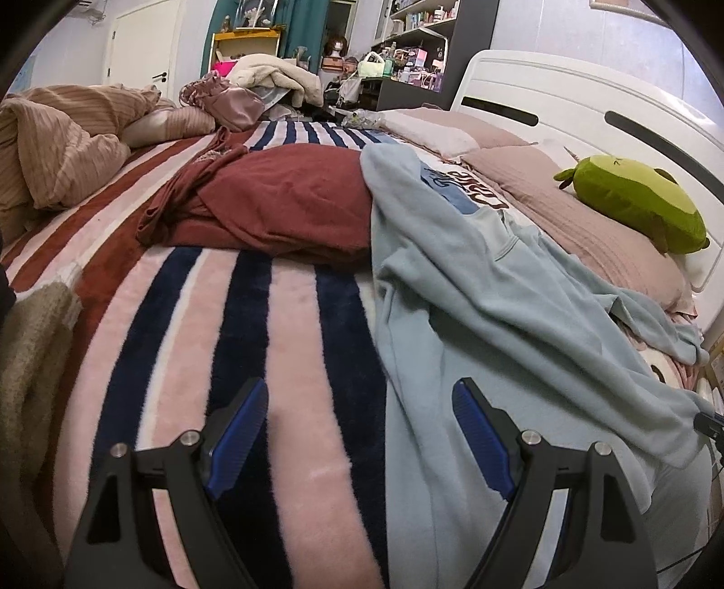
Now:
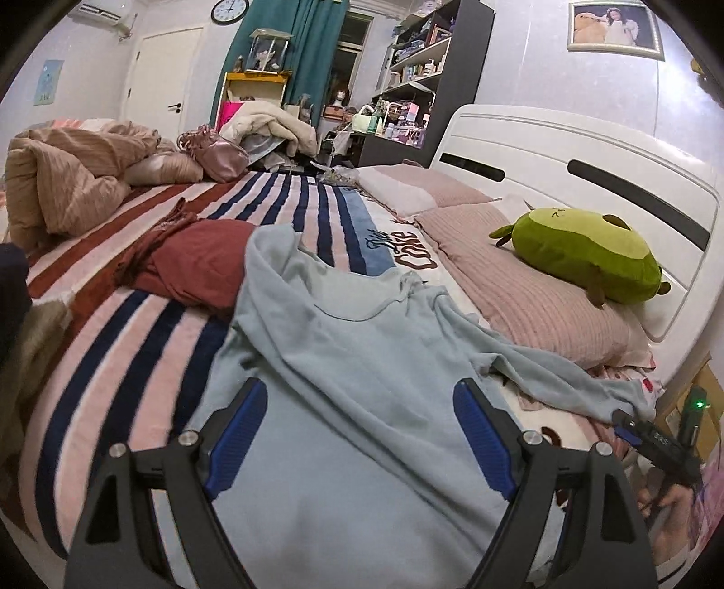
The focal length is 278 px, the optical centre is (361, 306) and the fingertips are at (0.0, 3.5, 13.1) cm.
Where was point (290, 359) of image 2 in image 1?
[489, 307]
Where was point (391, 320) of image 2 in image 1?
[525, 259]
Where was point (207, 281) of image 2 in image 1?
[311, 213]
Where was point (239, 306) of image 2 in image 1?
[376, 246]
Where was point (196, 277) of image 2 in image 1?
[289, 210]
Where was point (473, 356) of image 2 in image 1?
[596, 297]
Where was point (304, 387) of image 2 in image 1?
[513, 340]
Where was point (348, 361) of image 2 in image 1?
[540, 302]
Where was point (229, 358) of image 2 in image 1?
[397, 320]
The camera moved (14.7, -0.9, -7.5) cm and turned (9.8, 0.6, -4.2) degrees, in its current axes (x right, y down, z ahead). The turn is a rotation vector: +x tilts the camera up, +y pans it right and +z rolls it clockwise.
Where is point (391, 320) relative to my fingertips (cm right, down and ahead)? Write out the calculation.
Same point in image 1: (525, 259)
Lens distortion: too large to triangulate
Depth by eye: about 35.9 cm
Right of the camera = (x - centre x) * depth / focal length = (391 - 361) * 35.9 / 278 = 3.9 cm
Down from the camera = (y - centre y) * depth / focal length = (320 - 306) * 35.9 / 278 = 1.8 cm
Offset = (right, down, depth) - fingertips = (3.9, 1.8, 35.9) - (0.0, 3.5, 13.1) = (3.9, -1.7, 22.8) cm
Would the fingertips close on that exact spot? no
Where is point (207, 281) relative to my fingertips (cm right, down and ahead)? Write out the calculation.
Same point in image 1: (311, 213)
Lens distortion: too large to triangulate
Depth by eye: about 29.3 cm
Right of the camera: about -18.2 cm
Down from the camera: about -3.0 cm
Offset = (right, down, depth) - fingertips = (-18.2, -3.0, 29.3) - (0.0, 3.5, 13.1) = (-18.2, -6.5, 16.2) cm
Would the fingertips close on that exact spot? no
